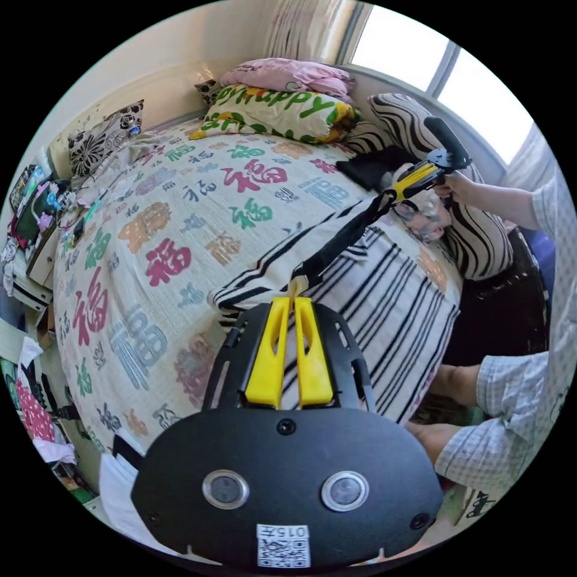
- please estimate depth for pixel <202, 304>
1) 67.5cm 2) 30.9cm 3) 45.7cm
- 2)
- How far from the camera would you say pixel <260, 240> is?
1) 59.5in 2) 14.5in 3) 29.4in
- 2)
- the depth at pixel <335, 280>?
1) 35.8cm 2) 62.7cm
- 1)
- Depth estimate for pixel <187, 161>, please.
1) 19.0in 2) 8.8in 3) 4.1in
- 1)
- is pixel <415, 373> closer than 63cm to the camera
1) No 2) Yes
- 2)
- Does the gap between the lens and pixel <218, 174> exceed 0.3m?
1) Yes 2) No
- 1)
